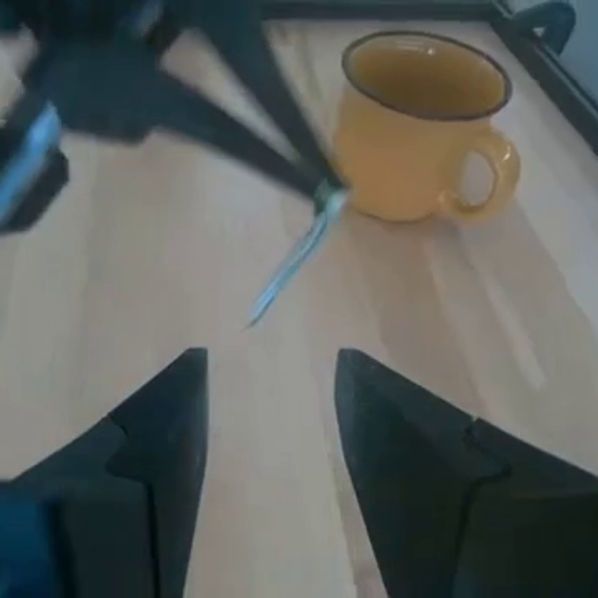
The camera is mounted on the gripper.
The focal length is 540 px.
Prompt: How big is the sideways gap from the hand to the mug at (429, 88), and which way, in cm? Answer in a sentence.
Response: The lateral shift required before the jaws line up with the mug at (429, 88) is 14.0 cm to the right.

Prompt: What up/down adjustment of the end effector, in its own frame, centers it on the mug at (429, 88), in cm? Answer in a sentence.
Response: The up/down offset of the mug at (429, 88) from the tool axis, in gripper coordinates, is 6.1 cm up.

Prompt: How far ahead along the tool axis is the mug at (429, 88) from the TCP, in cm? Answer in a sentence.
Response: Counting only the direction the gripper points, the mug at (429, 88) is ahead of the jaw tips by 31.8 cm.

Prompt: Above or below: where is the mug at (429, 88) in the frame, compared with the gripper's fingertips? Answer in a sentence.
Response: In the frame, the mug at (429, 88) is above the gripper's fingertips.

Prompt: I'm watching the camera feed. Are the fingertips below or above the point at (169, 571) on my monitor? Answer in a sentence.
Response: In the frame, the fingertips are above the point at (169, 571).

